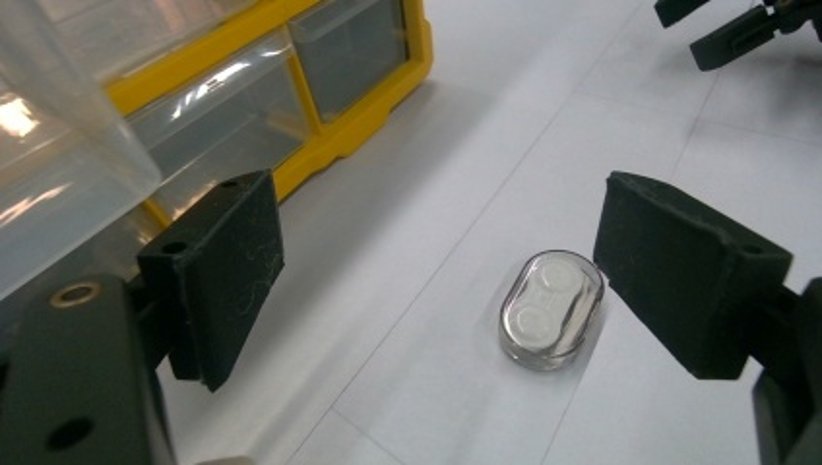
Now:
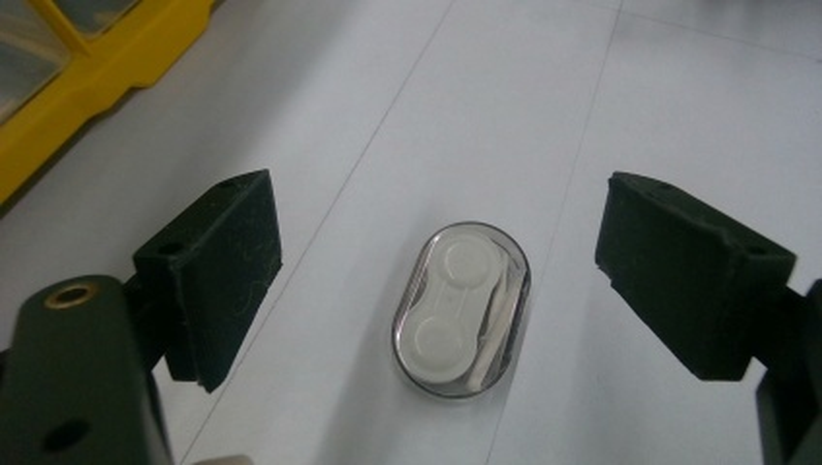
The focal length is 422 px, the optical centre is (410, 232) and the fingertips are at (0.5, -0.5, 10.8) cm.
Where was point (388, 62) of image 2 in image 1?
[508, 149]
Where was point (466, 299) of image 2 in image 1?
[555, 299]
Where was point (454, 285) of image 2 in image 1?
[547, 289]
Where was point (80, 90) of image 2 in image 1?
[313, 155]
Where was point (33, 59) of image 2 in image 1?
[294, 137]
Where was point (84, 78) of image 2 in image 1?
[316, 149]
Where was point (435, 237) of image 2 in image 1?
[534, 258]
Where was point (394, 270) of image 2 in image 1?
[504, 280]
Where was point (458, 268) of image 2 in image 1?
[551, 279]
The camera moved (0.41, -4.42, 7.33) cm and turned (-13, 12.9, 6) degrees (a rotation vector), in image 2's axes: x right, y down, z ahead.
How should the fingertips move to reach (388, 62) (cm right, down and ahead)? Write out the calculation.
In image 1: (508, 149)
Lens distortion: small
With the camera's turn undone = (508, 149) rotated by (13, -12.9, -6) degrees = (400, 41)
Disparity in y = 41 - 62 = -21 px
Pixels from centre = 41 - 232 = -191 px
Depth = (focal length · move down - pixels from centre · move ahead) / disparity = (422 · (-4.42) - (-191) · 7.33) / (-21) = (-1865.24 - (-1400.03)) / (-21) = -465.21 / (-21) = 22.2 cm
Right of the camera = (x - centre x) · depth / focal length = (388 - 410) · 22.2 / 422 = -1.2 cm
Down from the camera = (y - centre y) · depth / focal length = (62 - 232) · 22.2 / 422 = -8.9 cm
Offset = (right, down, depth) - fingertips = (-1.2, -8.9, 22.2) - (0.5, -0.5, 10.8) = (-1.7, -8.4, 11.4) cm
Would the fingertips close on that exact spot? no
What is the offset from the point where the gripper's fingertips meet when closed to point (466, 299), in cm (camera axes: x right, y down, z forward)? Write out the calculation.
In image 1: (555, 299)
Lens distortion: small
With the camera's turn undone = (555, 299) rotated by (13, -12.9, -6) degrees = (455, 192)
Disparity in y = 192 - 299 = -107 px
Pixels from centre = 192 - 232 = -40 px
Depth = (focal length · move down - pixels from centre · move ahead) / disparity = (422 · (-4.42) - (-40) · 7.33) / (-107) = (-1865.24 - (-293.2)) / (-107) = -1572.04 / (-107) = 14.7 cm
Right of the camera = (x - centre x) · depth / focal length = (466 - 410) · 14.7 / 422 = 2.0 cm
Down from the camera = (y - centre y) · depth / focal length = (299 - 232) · 14.7 / 422 = 2.3 cm
Offset = (right, down, depth) - fingertips = (2.0, 2.3, 14.7) - (0.5, -0.5, 10.8) = (1.5, 2.8, 3.9) cm
Would the fingertips close on that exact spot? no
